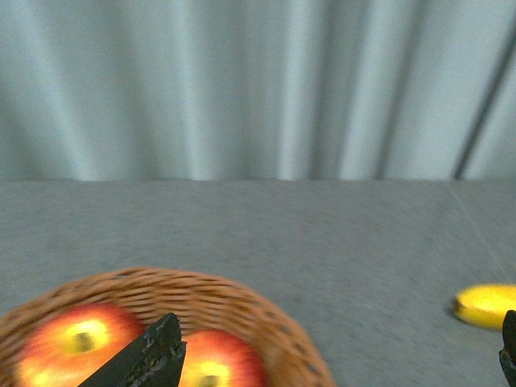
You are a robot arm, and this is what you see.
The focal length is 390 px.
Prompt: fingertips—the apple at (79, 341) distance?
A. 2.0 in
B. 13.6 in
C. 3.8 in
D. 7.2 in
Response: D

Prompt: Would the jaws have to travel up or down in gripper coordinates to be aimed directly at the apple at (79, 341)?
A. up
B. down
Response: B

